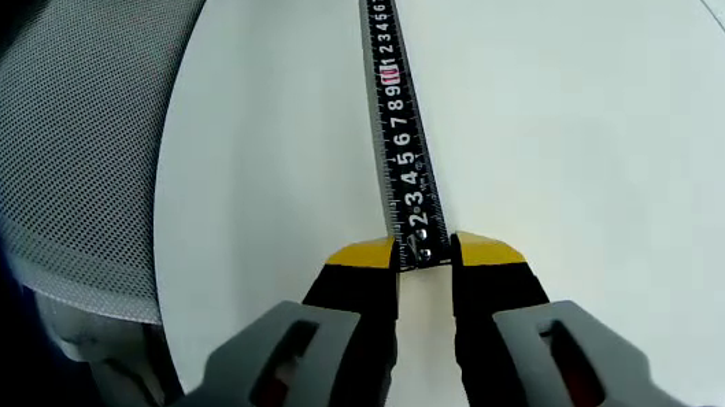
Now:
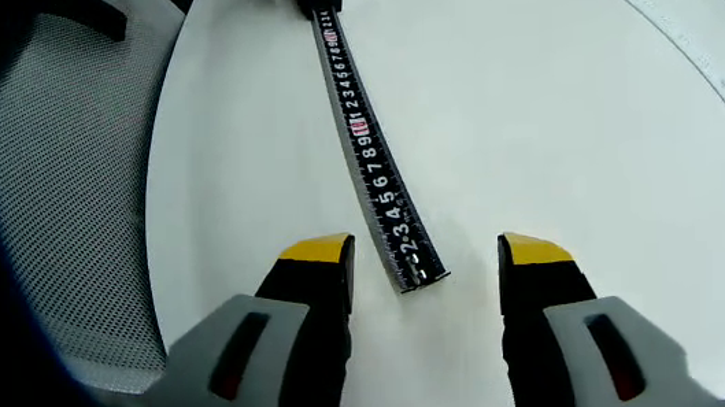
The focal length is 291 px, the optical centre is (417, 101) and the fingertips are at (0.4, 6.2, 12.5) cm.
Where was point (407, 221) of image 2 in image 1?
[423, 189]
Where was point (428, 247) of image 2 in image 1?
[439, 224]
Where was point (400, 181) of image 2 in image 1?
[424, 142]
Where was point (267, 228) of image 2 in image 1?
[285, 172]
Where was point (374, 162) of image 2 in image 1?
[399, 116]
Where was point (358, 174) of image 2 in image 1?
[378, 128]
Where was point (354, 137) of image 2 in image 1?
[381, 86]
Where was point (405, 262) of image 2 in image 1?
[410, 237]
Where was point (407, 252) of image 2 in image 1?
[416, 226]
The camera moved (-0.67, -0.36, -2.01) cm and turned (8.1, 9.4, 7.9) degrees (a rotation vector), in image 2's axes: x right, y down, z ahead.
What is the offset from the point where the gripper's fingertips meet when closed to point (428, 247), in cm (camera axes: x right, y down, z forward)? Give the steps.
Match in image 1: (439, 224)
Lens distortion: too large to triangulate
Depth ≈ 13.2 cm
Right of the camera ≈ 0.5 cm
Down from the camera ≈ 7.3 cm
Offset = (right, down, depth) - fingertips = (0.5, 7.3, 13.2) - (0.4, 6.2, 12.5) = (0.1, 1.1, 0.7) cm
Between the fingers? maybe
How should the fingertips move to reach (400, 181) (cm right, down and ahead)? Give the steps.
Match in image 1: (424, 142)
Lens distortion: small
With the camera's turn undone = (424, 142) rotated by (-8.1, -9.4, -7.9) degrees = (384, 188)
Disparity in x = 384 - 400 = -16 px
Pixels from centre = 384 - 417 = -33 px
Depth = (focal length × move right - pixels from centre × move ahead) / disparity = (291 × (-0.67) - (-33) × (-2.01)) / (-16) = (-194.97 - 66.33) / (-16) = -261.3 / (-16) = 16.3 cm
Right of the camera = (x - centre x) × depth / focal length = (400 - 417) × 16.3 / 291 = -1.0 cm
Down from the camera = (y - centre y) × depth / focal length = (181 - 101) × 16.3 / 291 = 4.5 cm
Offset = (right, down, depth) - fingertips = (-1.0, 4.5, 16.3) - (0.4, 6.2, 12.5) = (-1.4, -1.7, 3.8) cm
Between the fingers? no
